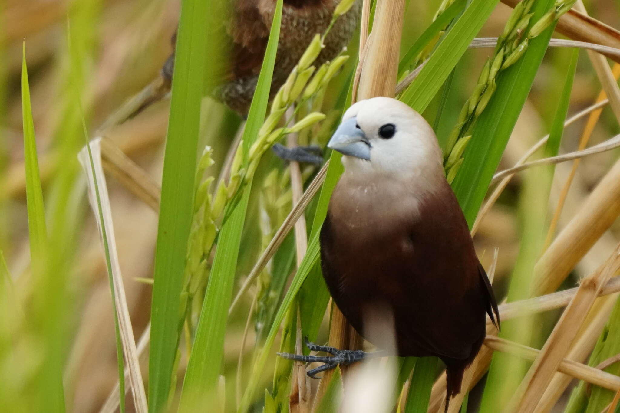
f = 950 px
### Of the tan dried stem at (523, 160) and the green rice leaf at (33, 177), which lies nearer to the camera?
green rice leaf

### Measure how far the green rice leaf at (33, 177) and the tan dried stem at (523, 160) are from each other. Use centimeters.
13.5

